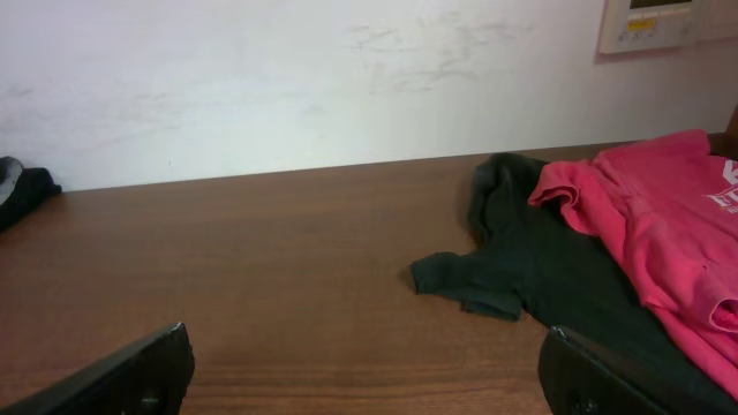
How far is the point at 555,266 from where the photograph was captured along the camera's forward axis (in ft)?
1.147

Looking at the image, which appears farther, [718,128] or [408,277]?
[718,128]

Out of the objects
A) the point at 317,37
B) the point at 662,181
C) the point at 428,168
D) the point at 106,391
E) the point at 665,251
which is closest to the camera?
the point at 106,391

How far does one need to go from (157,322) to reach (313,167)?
0.349 meters

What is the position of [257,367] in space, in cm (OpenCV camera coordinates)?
(-8.6, 12.9, 29.8)

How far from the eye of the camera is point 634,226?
0.367 metres

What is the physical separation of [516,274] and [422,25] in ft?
1.221

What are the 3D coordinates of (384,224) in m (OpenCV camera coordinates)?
(0.023, 0.022, 0.462)

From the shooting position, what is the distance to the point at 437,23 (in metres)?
0.525

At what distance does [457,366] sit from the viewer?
0.280 metres

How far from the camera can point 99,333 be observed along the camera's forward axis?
1.139ft

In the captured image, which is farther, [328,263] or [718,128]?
[718,128]

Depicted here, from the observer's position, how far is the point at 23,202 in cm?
58.8

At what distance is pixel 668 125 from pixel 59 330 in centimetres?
85.0

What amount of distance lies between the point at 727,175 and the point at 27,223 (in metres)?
0.955

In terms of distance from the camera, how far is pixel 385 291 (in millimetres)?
359

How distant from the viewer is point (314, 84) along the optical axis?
567 mm
